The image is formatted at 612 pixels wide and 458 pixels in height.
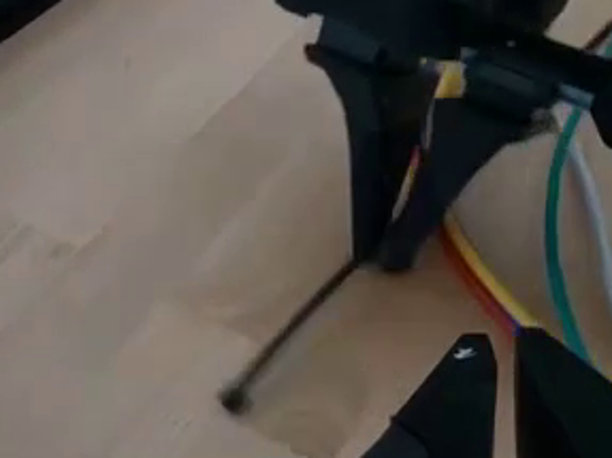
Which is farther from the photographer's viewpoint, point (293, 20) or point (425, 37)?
point (293, 20)

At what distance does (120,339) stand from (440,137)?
12.6 centimetres

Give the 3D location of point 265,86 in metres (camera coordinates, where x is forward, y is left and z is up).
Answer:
(0.329, 0.017, 0.066)

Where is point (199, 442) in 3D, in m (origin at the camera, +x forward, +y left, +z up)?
(0.218, 0.032, -0.065)

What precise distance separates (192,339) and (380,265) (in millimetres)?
70

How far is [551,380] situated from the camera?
8.1 cm

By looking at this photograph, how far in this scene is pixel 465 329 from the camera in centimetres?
23.2

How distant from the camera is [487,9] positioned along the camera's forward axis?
167 mm

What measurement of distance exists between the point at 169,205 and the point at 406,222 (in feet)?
0.314

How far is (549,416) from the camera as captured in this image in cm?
7.3

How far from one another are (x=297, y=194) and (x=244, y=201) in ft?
0.068

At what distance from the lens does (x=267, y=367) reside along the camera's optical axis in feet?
0.757

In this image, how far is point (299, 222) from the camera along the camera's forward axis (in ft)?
0.892

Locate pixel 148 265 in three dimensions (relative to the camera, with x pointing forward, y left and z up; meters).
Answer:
(0.261, 0.055, -0.013)

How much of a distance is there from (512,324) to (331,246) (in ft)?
0.249

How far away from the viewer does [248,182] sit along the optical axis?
0.288 meters

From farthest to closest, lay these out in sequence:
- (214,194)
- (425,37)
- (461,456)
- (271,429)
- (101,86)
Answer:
1. (101,86)
2. (214,194)
3. (271,429)
4. (425,37)
5. (461,456)

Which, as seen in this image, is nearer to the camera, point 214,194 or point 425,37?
point 425,37

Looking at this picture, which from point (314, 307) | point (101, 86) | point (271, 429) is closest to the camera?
point (271, 429)

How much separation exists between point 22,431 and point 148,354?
0.042 meters

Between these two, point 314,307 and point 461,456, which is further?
point 314,307

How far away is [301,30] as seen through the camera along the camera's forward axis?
0.355 m

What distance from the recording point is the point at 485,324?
9.14 inches
